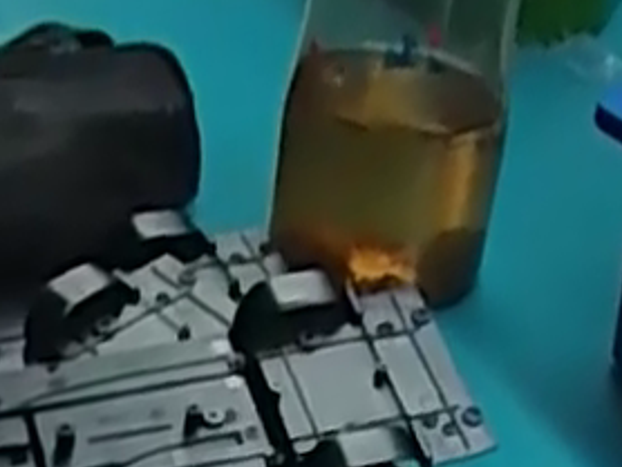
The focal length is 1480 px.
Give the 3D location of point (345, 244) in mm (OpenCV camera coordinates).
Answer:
(15, 5, 630)

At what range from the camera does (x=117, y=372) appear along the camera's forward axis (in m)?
0.475

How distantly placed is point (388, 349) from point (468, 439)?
43 mm

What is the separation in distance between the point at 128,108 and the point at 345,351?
0.174m

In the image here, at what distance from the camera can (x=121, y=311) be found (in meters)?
0.515

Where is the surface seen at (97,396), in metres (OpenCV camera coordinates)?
(-0.066, 0.051, 0.463)

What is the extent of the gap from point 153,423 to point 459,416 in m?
0.096

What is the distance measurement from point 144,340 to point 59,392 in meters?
0.039

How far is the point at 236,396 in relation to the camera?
0.472m

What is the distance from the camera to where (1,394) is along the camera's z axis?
46.0 centimetres

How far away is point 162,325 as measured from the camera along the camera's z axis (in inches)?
19.86

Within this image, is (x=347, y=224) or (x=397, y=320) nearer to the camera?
(x=397, y=320)

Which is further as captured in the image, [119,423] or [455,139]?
[455,139]

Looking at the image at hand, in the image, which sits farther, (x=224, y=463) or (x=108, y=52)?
(x=108, y=52)

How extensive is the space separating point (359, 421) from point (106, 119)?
19.2 cm

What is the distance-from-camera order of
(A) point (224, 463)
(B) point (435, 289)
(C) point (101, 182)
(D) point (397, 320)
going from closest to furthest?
(A) point (224, 463) < (D) point (397, 320) < (C) point (101, 182) < (B) point (435, 289)

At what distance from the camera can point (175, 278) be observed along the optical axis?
53.0 centimetres

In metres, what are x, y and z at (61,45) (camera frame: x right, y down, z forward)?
(-0.104, -0.079, 0.624)

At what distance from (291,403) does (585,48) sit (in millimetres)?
460

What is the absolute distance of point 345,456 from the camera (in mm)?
438

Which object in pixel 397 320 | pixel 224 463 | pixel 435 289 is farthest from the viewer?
pixel 435 289

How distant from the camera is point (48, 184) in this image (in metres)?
0.539

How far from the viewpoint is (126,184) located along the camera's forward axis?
56.5cm
